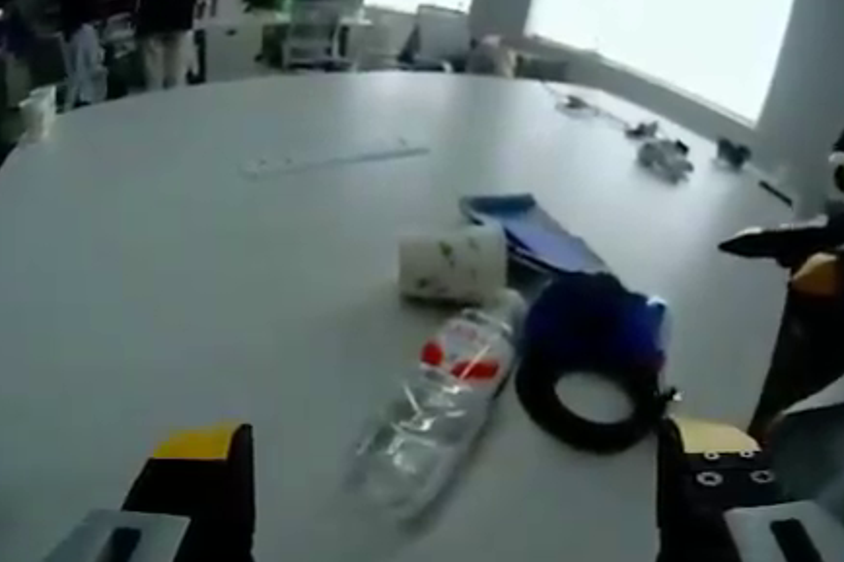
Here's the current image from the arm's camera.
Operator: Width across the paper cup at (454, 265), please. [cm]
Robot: about 5.8 centimeters
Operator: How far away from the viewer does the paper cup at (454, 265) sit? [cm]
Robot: about 31.6 centimeters
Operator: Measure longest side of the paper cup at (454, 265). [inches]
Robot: about 3.3 inches
